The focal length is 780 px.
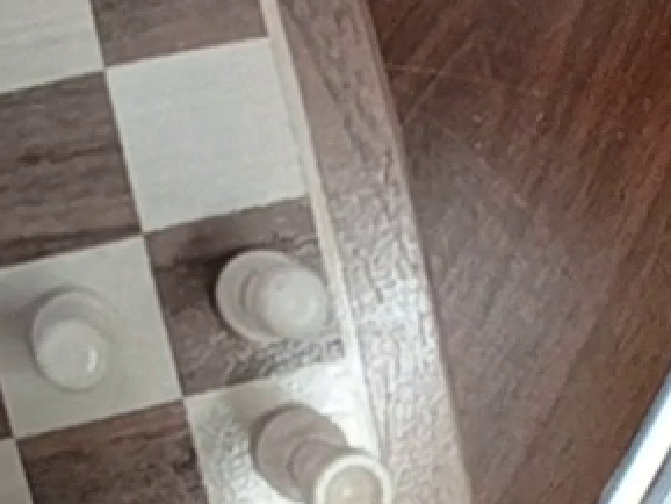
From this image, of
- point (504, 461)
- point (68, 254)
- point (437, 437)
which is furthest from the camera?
point (504, 461)

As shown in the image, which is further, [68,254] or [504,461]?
[504,461]

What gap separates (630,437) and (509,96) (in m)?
0.093

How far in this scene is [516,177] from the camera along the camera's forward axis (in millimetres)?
184

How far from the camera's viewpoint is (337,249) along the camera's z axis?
0.469ft

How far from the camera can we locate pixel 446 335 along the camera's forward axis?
177 millimetres

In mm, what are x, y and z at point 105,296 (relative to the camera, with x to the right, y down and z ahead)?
(-39, 8, 130)

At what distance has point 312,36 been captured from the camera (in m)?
0.143

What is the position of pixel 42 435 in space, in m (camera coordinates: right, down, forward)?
(-0.050, 0.032, 0.126)

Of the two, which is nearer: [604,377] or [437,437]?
[437,437]

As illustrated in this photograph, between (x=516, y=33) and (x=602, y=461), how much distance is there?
109 millimetres

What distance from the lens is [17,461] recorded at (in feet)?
0.407

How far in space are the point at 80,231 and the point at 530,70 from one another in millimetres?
116

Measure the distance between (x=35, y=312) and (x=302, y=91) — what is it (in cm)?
6.2

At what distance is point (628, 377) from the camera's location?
7.63 inches

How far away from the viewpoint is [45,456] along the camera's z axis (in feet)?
0.413

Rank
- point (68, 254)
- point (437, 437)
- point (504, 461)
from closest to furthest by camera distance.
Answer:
point (68, 254) → point (437, 437) → point (504, 461)

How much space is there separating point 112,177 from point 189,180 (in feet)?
0.044

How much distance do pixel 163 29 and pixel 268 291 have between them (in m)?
0.055

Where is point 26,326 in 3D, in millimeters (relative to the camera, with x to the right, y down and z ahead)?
(-52, 13, 125)

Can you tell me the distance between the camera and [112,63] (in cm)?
13.1

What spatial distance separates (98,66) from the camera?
0.130 m
